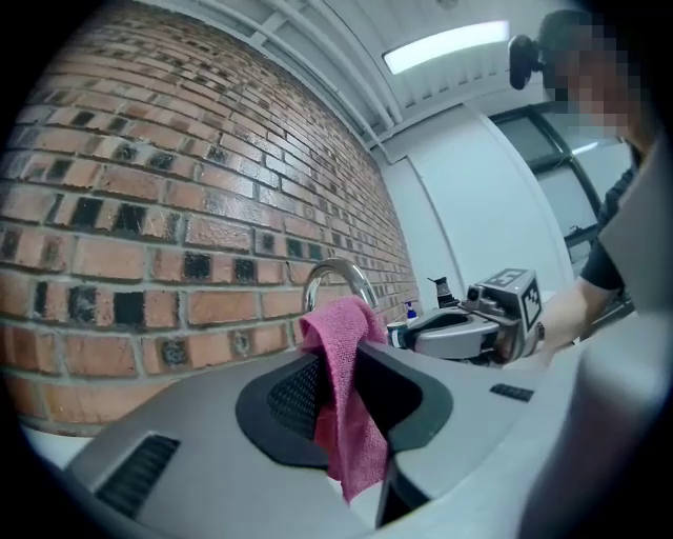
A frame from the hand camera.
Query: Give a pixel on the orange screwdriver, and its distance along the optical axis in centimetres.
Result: not in the image
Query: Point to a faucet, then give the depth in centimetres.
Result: (342, 266), 19 cm
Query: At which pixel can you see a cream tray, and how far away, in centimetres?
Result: can't see any cream tray
